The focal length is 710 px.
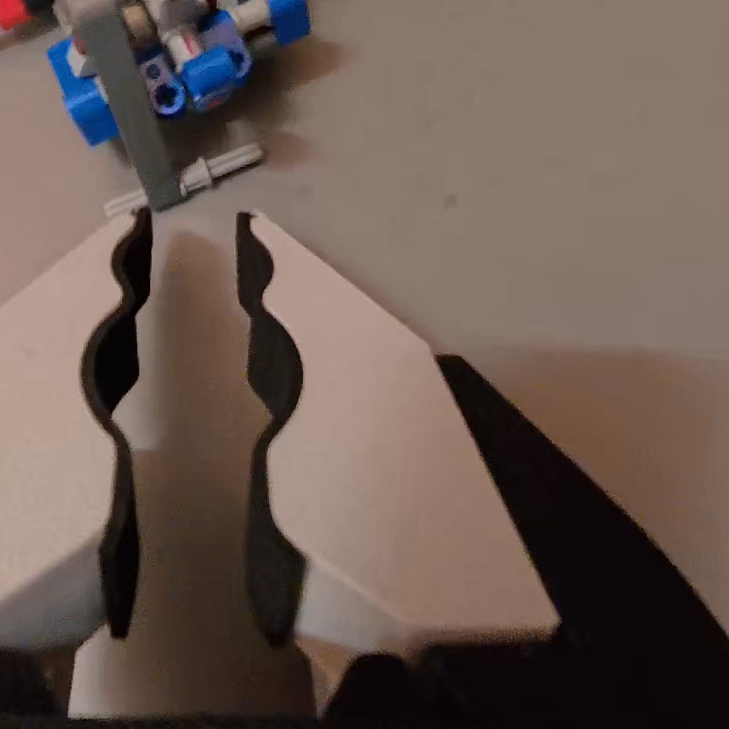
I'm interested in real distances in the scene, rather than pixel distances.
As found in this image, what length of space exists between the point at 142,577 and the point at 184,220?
80 millimetres

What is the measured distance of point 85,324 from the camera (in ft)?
0.310

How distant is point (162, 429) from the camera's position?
0.497 ft

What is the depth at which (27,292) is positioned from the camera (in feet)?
0.325

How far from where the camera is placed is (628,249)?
0.171 meters

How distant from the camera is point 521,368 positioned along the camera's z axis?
0.163 m

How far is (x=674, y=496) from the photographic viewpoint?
161 millimetres

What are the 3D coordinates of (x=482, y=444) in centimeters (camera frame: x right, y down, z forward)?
(1.2, 0.9, 8.9)

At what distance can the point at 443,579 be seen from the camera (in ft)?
0.243

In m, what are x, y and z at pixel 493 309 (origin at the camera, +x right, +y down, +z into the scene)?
(0.025, -0.013, 0.165)

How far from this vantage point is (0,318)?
93mm

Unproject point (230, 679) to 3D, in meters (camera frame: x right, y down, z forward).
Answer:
(-0.028, 0.061, 0.144)

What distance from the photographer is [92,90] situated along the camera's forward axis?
134mm
